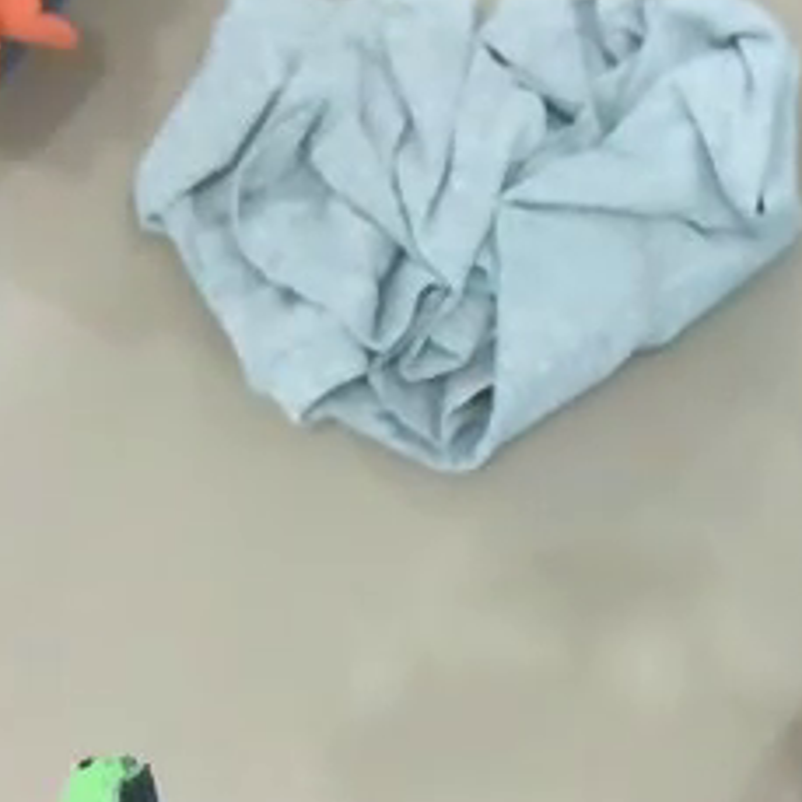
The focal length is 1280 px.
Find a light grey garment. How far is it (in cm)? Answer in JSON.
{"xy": [488, 204], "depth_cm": 46.3}
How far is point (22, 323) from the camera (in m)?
0.505
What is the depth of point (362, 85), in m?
0.496
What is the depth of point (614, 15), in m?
0.517
